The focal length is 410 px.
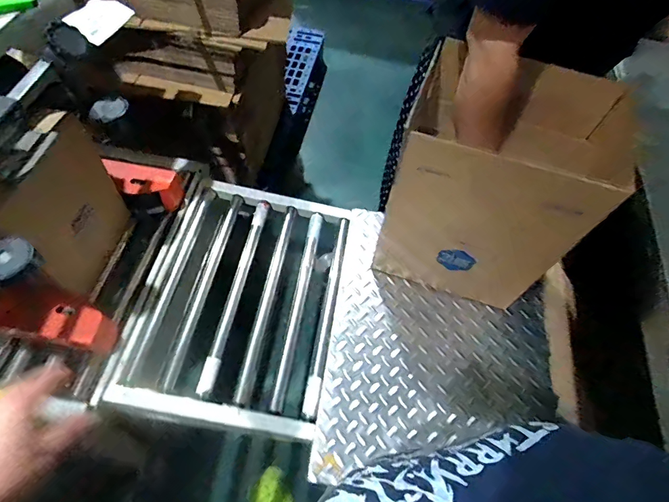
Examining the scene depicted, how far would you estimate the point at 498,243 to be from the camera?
813 mm

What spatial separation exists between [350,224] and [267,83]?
2.589 feet

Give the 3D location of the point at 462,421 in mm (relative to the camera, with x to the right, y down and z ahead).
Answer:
(260, 347, 840)

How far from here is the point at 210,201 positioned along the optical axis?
1.10 metres

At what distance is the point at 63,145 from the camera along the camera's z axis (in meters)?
0.78

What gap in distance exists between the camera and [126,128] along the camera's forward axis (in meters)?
1.25

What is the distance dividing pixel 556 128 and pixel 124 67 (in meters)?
1.04

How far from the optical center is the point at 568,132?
0.84 meters

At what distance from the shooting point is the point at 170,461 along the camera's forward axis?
45.84 inches

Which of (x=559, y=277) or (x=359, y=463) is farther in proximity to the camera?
(x=559, y=277)

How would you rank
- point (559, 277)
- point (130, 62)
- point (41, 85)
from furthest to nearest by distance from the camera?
point (559, 277)
point (130, 62)
point (41, 85)

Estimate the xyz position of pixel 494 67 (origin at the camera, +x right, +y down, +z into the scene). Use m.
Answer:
(0.232, -0.265, 0.598)

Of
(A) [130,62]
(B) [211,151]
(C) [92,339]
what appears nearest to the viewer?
(C) [92,339]

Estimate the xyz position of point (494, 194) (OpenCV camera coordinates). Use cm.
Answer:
(27.1, -9.6, 70.2)

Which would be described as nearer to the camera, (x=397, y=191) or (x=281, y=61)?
(x=397, y=191)

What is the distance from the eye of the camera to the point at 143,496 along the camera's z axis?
108.7 centimetres

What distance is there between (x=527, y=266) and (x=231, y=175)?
3.151 ft

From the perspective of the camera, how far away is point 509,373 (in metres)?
0.90

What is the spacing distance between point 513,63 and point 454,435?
2.236 ft

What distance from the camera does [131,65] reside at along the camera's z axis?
1053 mm

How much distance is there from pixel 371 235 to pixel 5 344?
0.81m

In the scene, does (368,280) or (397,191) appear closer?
(397,191)

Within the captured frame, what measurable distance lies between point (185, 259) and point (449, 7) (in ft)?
2.65
